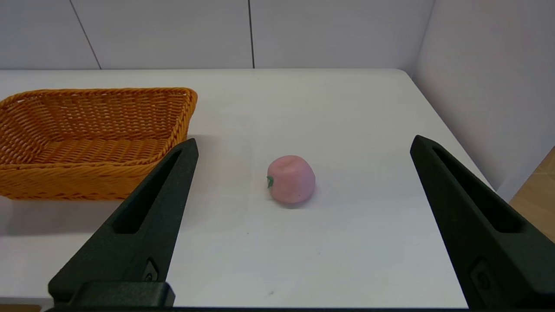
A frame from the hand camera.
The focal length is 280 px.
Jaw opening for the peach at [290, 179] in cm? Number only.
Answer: 5.9
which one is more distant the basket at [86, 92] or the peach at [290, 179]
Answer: basket
